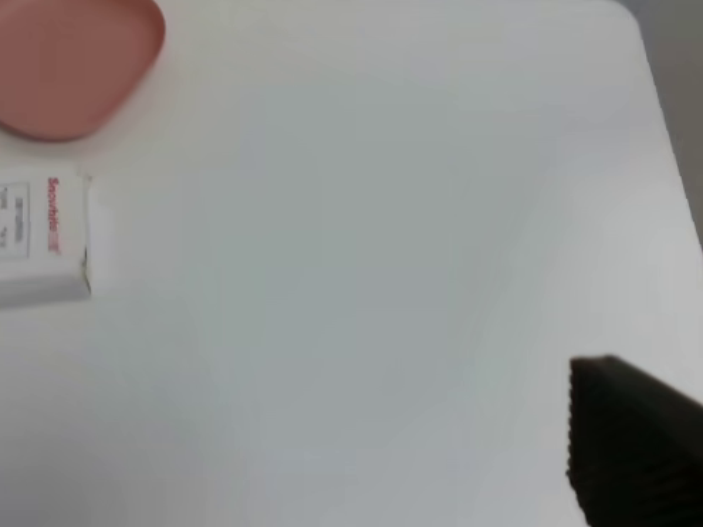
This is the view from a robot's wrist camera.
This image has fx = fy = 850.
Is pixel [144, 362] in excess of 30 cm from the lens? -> Yes.
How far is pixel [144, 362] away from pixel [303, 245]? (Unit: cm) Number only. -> 10.9
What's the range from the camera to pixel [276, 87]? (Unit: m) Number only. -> 0.541
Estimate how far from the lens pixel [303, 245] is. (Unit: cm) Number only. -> 48.5
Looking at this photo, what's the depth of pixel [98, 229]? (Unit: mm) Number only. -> 480
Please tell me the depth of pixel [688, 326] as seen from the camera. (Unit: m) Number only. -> 0.481
